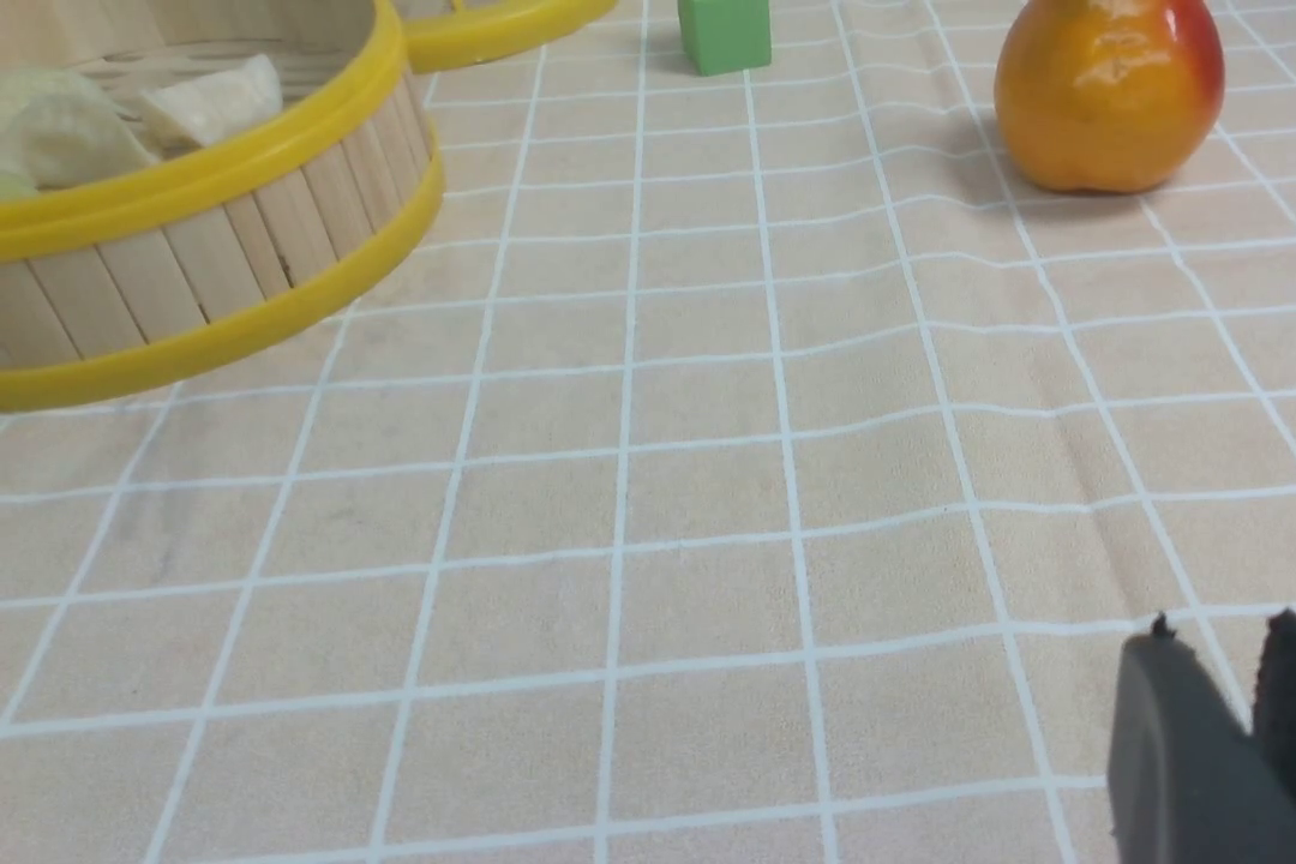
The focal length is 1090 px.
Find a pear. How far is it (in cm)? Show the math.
Location: (1104, 89)
Edges: (994, 97), (1223, 97)
Apparent span = 1223 - 994 = 229 px
True span: about 7.9 cm
Distance from the camera = focal length * true span / apparent span = 1090 * 7.9 / 229 = 37.6 cm
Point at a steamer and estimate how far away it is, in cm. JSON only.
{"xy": [181, 276], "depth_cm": 33.5}
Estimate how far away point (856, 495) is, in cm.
30.0
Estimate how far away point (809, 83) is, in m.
0.490
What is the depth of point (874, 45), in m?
0.516
